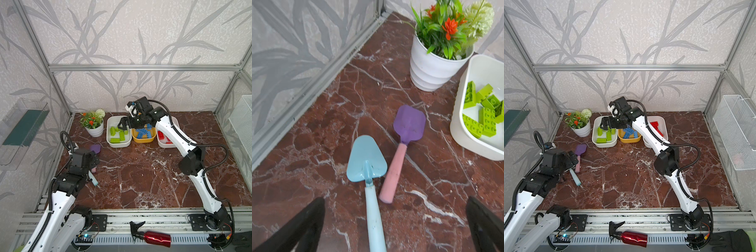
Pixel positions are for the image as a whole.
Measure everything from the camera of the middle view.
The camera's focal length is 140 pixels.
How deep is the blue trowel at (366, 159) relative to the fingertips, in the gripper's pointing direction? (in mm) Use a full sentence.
Moving straight along its axis, the tool tip reaches the level of the blue trowel at (366, 159) after 146 millimeters.
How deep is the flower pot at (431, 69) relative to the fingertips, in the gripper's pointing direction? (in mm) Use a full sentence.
Moving straight along its axis, the tool tip reaches the level of the flower pot at (431, 69) after 250 millimeters.
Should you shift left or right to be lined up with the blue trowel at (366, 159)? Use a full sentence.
To line up with the blue trowel at (366, 159), the gripper must shift left.
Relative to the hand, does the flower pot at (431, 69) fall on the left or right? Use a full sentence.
The flower pot at (431, 69) is positioned to the gripper's right.
